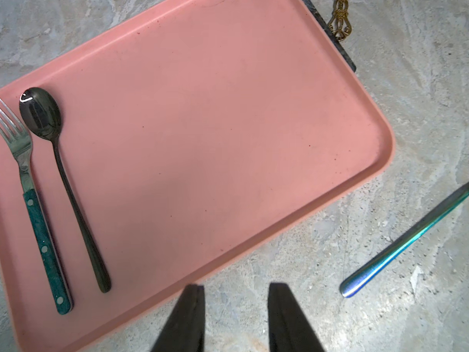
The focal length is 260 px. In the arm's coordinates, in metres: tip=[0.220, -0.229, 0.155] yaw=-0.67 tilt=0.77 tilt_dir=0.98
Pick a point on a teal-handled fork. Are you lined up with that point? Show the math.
Teal-handled fork: pixel (34, 202)
Going straight down, the gripper lands at: (249, 256)
Offset right in the picture ≈ -0.210 m
Offset up in the picture ≈ 0.046 m
Picture right, in the arm's axes = (cos(yaw), sin(yaw)) = (cos(-0.67), sin(-0.67)) = (0.784, -0.621)
Picture up, in the arm's axes = (-sin(yaw), cos(yaw)) = (0.621, 0.784)
Move = offset right · picture right + offset up · picture up = -0.210 · (0.784, -0.621) + 0.046 · (0.621, 0.784) = (-0.136, 0.166) m
Goal = tip + move = (0.220, -0.229) + (-0.136, 0.166) = (0.084, -0.063) m
Length of the move = √((-0.136)² + 0.166²) = 0.215 m
Lined up (within 0.02 m)? 0.215 ≥ 0.02, so no
